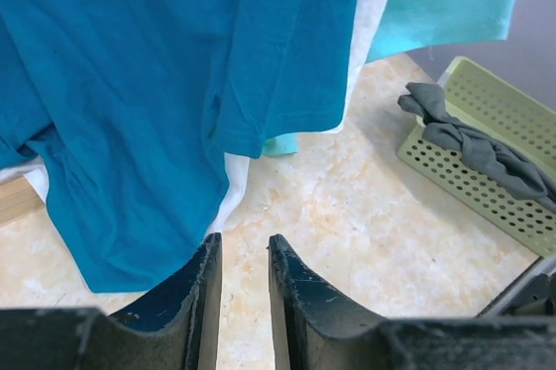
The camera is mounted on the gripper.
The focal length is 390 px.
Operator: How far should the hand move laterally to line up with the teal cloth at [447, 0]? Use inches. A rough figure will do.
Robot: Roughly 6 inches right.
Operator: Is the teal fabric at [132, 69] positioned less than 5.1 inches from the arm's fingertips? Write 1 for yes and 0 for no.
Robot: 0
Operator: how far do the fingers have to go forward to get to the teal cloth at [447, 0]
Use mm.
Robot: 246 millimetres forward.
